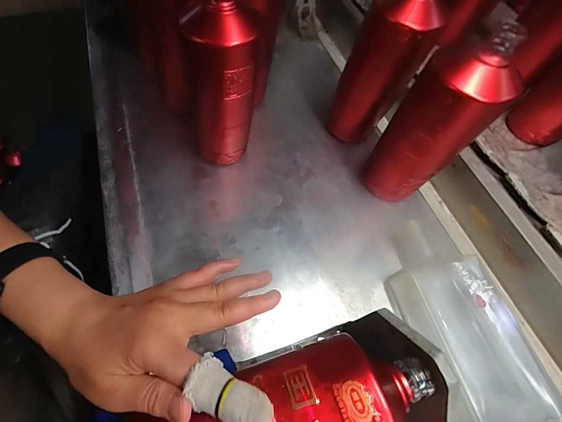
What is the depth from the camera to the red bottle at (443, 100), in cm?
34.7
